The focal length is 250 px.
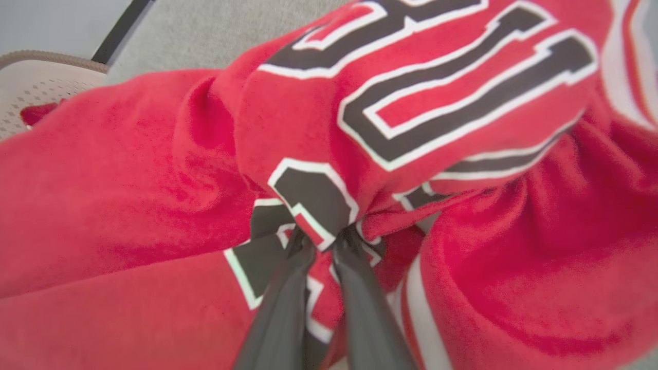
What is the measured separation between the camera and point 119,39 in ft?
1.693
